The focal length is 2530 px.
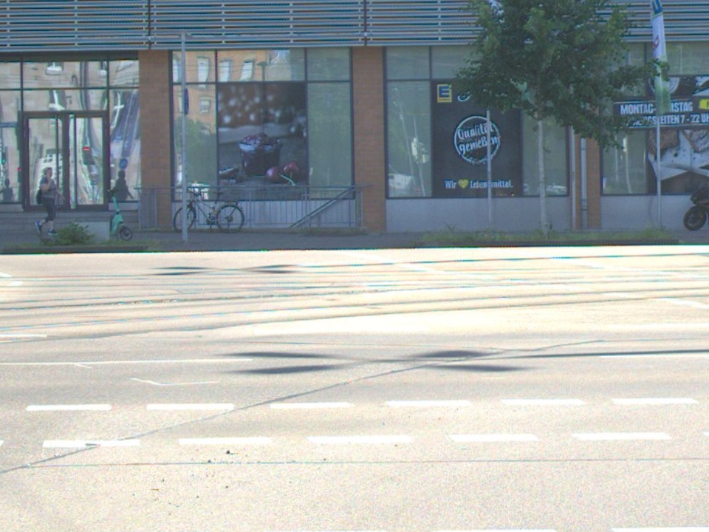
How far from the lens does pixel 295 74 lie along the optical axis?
63415 mm

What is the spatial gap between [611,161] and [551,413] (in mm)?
48447

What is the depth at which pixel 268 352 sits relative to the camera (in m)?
19.0

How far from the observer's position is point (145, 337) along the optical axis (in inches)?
818

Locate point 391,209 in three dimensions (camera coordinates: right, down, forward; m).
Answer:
(0.91, -1.40, 63.22)

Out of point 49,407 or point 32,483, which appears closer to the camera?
point 32,483

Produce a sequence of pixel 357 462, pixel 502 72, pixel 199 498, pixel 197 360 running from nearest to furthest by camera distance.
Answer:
pixel 199 498, pixel 357 462, pixel 197 360, pixel 502 72

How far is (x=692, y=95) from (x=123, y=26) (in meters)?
14.3

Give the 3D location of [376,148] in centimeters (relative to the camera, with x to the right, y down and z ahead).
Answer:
(54, -290, 6326)

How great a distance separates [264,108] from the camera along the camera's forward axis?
208 feet

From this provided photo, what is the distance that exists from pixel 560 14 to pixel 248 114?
42.6 ft

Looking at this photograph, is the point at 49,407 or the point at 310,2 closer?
the point at 49,407

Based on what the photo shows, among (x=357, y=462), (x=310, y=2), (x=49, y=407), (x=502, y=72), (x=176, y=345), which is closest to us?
(x=357, y=462)

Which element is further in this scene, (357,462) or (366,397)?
(366,397)

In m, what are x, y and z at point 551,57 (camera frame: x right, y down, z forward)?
(4.16, -4.39, 53.32)

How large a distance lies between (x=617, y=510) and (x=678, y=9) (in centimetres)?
5013

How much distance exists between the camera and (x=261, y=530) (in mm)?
10383

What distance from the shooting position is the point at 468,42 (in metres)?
62.9

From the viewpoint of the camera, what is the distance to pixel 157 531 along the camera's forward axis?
1043 centimetres

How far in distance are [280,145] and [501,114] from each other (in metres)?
5.60

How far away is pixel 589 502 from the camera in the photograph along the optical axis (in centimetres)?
1128

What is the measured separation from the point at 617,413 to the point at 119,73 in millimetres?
52244

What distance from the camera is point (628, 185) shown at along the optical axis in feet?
206
